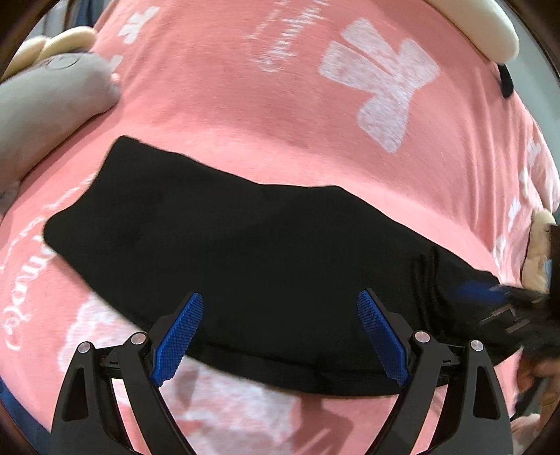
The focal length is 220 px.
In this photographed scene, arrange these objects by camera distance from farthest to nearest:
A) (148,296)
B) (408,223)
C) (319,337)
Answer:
1. (408,223)
2. (319,337)
3. (148,296)

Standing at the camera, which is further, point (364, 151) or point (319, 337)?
point (364, 151)

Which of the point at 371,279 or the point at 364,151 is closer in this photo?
the point at 371,279

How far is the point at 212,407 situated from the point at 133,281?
110mm

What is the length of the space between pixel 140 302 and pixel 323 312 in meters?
0.144

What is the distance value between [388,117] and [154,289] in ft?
1.437

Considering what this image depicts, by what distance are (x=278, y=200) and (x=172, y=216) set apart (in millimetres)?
107

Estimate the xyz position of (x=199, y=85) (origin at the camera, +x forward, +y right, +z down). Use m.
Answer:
(0.304, -0.146, -0.271)

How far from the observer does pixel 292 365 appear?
14.2 cm

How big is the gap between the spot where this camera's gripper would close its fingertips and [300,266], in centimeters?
6.2

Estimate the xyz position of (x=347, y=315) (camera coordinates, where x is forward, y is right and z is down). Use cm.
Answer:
(17.3, 5.8, 6.9)

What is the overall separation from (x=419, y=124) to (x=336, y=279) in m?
0.370

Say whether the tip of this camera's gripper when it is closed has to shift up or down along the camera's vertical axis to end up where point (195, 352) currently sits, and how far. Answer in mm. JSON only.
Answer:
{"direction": "down", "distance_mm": 49}

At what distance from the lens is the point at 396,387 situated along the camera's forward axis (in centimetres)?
14.3

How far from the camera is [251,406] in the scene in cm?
12.4

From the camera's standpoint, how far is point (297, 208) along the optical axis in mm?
220

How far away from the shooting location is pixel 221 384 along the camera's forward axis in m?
0.127

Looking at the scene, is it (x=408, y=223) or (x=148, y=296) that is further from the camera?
(x=408, y=223)

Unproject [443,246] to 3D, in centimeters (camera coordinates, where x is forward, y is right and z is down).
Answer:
(31.3, 29.8, 2.0)

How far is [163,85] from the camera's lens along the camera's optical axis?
0.293 metres

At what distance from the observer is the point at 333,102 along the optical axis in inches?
12.84

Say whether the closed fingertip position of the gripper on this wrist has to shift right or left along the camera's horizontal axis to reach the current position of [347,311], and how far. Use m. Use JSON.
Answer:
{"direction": "right", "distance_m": 0.058}

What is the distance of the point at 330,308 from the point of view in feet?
0.567

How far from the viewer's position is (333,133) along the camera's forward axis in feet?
1.155

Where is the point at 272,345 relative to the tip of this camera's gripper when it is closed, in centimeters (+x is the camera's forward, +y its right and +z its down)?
(1.6, -0.6, 4.7)

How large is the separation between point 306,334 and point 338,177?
0.291 meters

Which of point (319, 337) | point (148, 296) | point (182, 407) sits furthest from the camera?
point (319, 337)
